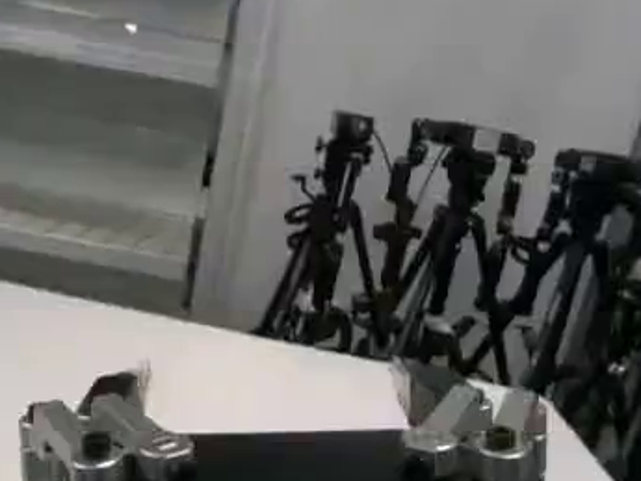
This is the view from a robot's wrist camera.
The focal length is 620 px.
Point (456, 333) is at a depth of 140.1 cm.
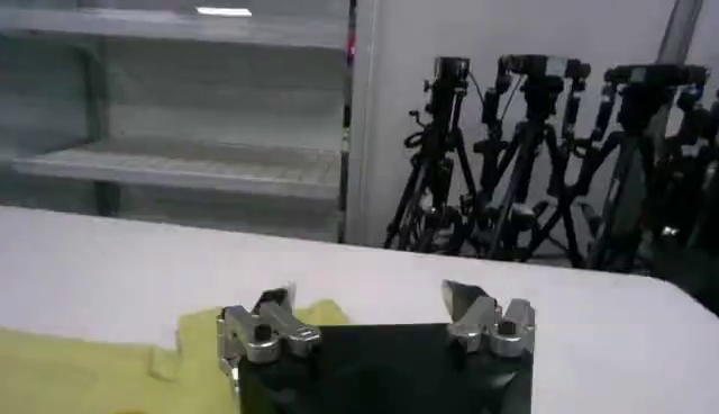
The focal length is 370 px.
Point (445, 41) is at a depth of 130.4 cm.
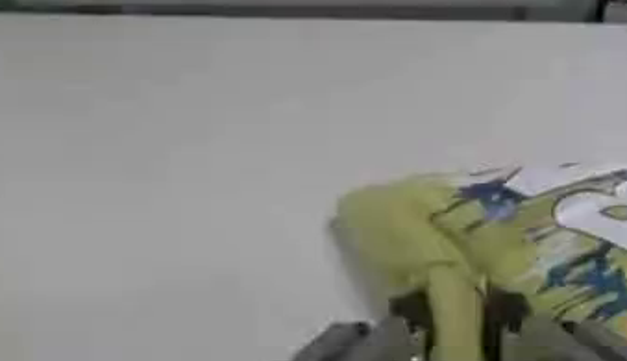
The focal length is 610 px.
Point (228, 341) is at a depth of 20.6 cm.
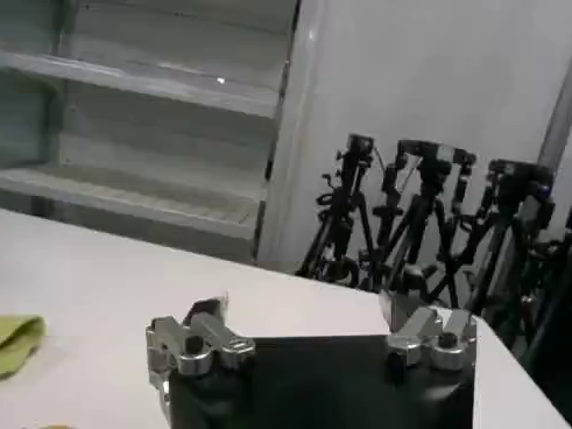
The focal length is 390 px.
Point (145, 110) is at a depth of 150.4 cm.
